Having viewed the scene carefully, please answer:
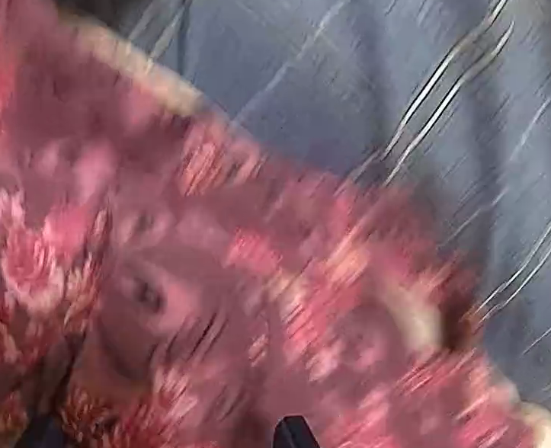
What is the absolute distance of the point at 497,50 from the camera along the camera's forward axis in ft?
0.783

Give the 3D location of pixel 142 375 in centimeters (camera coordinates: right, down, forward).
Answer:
(-3.8, 4.3, 12.5)

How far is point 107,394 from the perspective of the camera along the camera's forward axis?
0.376ft

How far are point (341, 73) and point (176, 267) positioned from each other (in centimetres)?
13.8

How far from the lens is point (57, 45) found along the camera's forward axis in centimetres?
14.3

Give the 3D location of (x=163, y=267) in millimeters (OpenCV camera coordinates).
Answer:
(-38, 15, 156)

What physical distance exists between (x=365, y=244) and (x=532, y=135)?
13.9 cm

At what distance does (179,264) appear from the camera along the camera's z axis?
0.531 feet

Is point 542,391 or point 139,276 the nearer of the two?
point 139,276

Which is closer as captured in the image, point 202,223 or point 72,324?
point 72,324

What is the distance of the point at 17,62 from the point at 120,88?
0.132ft

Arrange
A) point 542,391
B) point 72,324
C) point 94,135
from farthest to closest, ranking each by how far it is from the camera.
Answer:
point 542,391, point 94,135, point 72,324

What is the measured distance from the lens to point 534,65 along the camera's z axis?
244 mm

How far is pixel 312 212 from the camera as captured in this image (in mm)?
237

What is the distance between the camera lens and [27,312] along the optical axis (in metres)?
0.108

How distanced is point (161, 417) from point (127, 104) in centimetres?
11.4

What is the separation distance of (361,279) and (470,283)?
0.115 metres

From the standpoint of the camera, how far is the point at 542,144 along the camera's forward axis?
270 mm

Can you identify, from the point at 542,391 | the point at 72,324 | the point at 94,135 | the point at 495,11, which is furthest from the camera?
the point at 542,391

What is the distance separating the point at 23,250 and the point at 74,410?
4.7 cm

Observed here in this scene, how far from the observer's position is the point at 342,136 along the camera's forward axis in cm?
25.0

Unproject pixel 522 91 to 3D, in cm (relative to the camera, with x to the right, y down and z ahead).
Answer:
(15.3, -8.5, 25.2)
